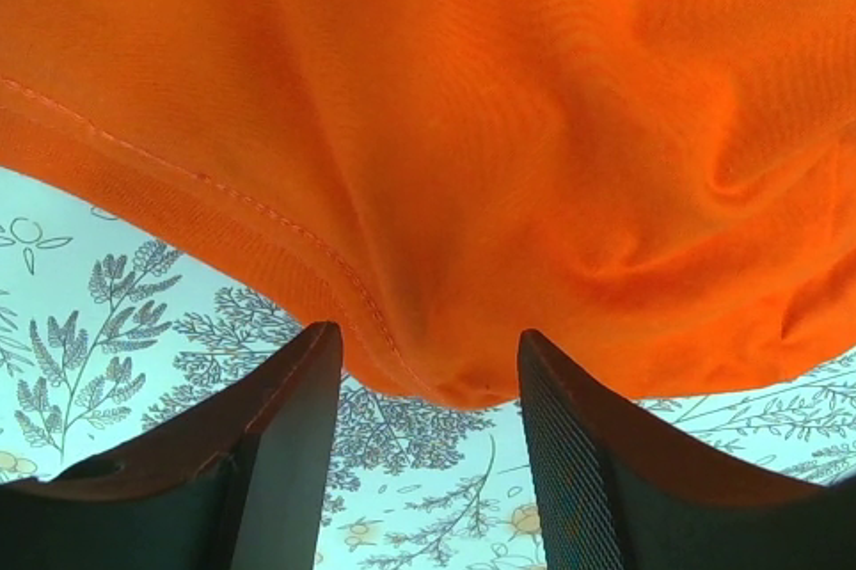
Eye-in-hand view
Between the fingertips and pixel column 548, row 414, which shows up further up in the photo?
the fingertips
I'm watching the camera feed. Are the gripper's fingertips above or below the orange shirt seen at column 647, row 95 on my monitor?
below
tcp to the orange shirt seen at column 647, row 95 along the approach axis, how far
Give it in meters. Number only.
0.038
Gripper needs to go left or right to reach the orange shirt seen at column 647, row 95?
right
